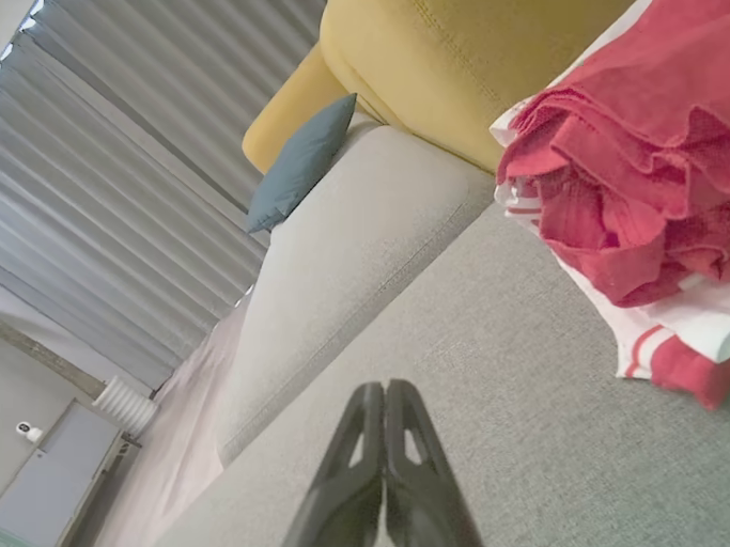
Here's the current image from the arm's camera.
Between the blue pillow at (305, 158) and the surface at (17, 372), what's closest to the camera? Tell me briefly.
The blue pillow at (305, 158), by the look of it.

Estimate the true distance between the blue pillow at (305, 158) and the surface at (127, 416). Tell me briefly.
Somewhere around 8 feet.

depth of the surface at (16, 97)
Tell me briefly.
12 feet, roughly.

